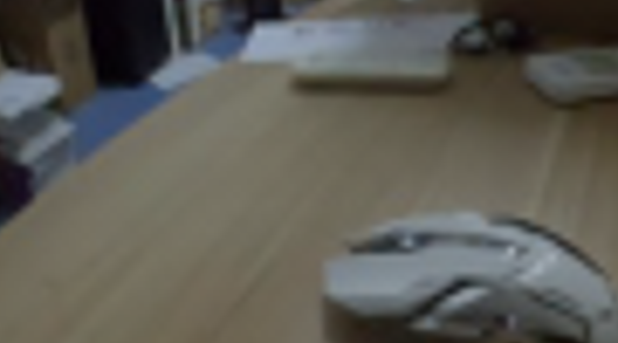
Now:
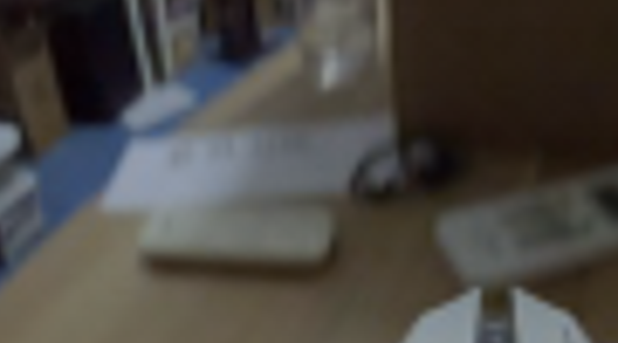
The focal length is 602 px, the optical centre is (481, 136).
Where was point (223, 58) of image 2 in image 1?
[247, 27]
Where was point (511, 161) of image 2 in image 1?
[568, 40]
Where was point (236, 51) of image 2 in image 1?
[269, 15]
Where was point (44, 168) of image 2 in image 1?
[77, 119]
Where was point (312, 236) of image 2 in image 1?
[435, 65]
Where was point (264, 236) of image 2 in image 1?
[396, 66]
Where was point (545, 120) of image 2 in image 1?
[594, 9]
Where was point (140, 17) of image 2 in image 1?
out of view
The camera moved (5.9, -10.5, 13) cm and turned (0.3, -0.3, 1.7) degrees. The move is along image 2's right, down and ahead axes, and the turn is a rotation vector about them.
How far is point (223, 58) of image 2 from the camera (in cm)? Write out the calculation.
In image 1: (247, 27)
Lens distortion: too large to triangulate
Estimated depth ≈ 239.2 cm
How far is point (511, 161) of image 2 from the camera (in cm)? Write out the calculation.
In image 1: (568, 40)
Lens distortion: small
Corrected for the turn = (568, 40) rotated by (-0.3, 0.3, -1.7) degrees = (568, 41)
Shift in y = 41 - 161 = -120 px
Pixels from centre = 41 - 136 = -95 px
Depth = (focal length * move down - pixels from centre * move ahead) / shift = (602 * (-10.5) - (-95) * 13) / (-120) = (-6321 - (-1235)) / (-120) = -5086 / (-120) = 42.4 cm
